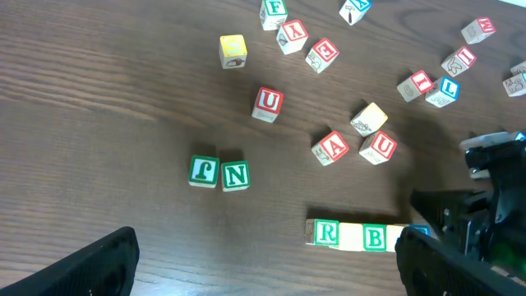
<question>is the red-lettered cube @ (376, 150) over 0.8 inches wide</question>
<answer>Yes</answer>
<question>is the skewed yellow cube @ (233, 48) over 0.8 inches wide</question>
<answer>Yes</answer>
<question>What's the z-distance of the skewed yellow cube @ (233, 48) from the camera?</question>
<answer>13.3 inches</answer>
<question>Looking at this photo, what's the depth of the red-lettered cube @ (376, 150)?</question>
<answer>13.5 inches</answer>
